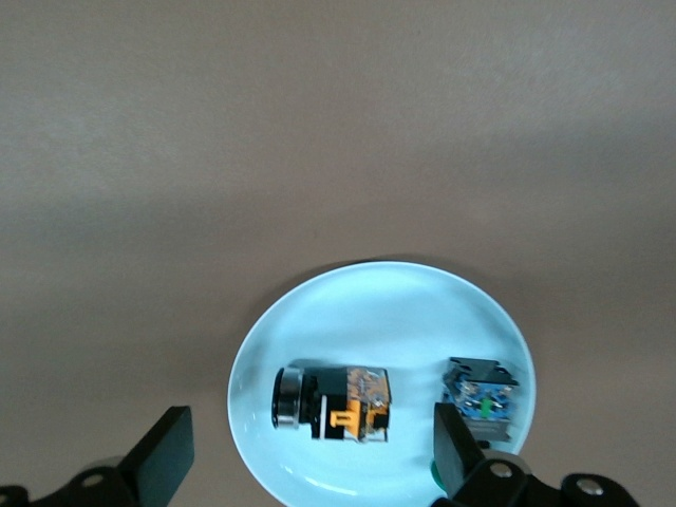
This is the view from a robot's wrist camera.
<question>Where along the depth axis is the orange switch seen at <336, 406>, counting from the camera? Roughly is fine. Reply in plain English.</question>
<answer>The camera sees the orange switch seen at <336, 406> at a depth of 22 cm.</answer>
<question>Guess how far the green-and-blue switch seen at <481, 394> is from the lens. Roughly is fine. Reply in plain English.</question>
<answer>The distance from the camera to the green-and-blue switch seen at <481, 394> is 23 cm.</answer>
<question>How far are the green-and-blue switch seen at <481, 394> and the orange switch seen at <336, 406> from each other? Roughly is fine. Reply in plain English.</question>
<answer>As the crow flies, the green-and-blue switch seen at <481, 394> to the orange switch seen at <336, 406> is 8 cm.</answer>
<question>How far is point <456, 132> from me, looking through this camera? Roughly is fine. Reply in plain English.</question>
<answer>The distance from the camera to point <456, 132> comes out to 22 cm.</answer>
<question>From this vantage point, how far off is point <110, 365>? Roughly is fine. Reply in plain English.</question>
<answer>In this image, the depth of point <110, 365> is roughly 25 cm.</answer>
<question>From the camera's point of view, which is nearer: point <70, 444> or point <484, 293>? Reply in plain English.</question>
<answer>Of point <70, 444> and point <484, 293>, the lower depth value goes to point <484, 293>.</answer>
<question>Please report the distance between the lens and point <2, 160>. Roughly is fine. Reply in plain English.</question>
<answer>Point <2, 160> appears at a camera distance of 22 cm.</answer>
